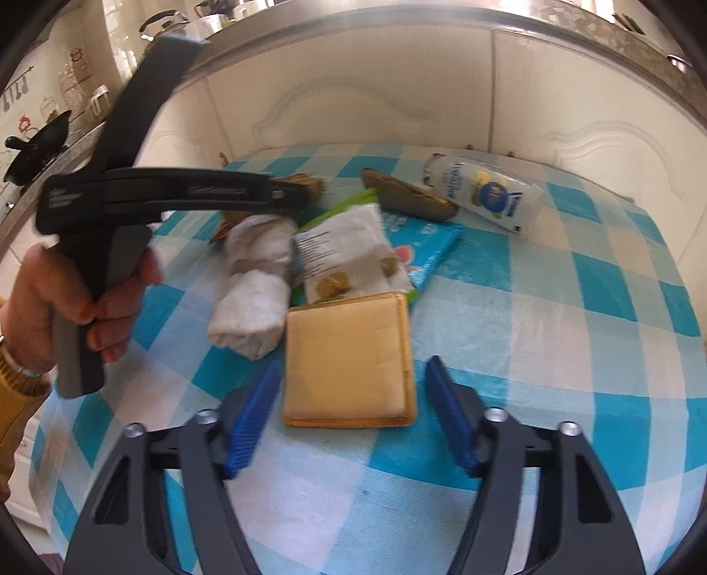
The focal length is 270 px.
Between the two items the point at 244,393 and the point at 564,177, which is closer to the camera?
the point at 244,393

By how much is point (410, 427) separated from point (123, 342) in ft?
0.564

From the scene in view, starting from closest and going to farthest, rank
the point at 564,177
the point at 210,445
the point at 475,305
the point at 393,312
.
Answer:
the point at 210,445
the point at 393,312
the point at 475,305
the point at 564,177

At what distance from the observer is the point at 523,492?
0.079 meters

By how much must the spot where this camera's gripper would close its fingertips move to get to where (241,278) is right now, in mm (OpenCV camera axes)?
(-63, -44, 11)

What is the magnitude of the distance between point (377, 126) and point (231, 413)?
1.115 ft

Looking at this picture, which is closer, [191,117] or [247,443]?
[247,443]

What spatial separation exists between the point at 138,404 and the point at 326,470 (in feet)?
0.441

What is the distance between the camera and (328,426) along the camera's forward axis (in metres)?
0.109

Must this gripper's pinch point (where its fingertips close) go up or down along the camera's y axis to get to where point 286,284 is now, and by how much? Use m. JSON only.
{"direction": "up", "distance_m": 0.041}

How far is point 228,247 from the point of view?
16.3 centimetres

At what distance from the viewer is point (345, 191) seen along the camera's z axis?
240 mm

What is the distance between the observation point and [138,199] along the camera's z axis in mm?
81

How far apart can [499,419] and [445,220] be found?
0.144 meters

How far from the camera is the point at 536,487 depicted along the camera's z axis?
78 millimetres

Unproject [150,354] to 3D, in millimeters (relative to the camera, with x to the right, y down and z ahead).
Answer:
(-148, 44, 152)

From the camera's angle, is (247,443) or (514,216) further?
(514,216)

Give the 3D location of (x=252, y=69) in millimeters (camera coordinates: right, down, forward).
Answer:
(-142, -309, 262)

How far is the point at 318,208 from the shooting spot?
0.229m

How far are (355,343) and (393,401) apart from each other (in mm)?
30

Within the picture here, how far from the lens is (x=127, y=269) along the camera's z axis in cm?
10.8

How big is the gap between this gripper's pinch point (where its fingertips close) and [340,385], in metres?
0.019

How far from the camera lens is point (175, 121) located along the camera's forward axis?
359 mm

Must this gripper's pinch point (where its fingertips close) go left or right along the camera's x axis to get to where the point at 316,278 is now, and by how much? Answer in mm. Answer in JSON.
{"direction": "left", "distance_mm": 22}

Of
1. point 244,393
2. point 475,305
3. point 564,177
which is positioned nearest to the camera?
point 244,393

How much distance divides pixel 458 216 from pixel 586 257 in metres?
0.113

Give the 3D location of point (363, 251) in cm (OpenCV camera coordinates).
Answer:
(0.4, -2.1, 13.8)
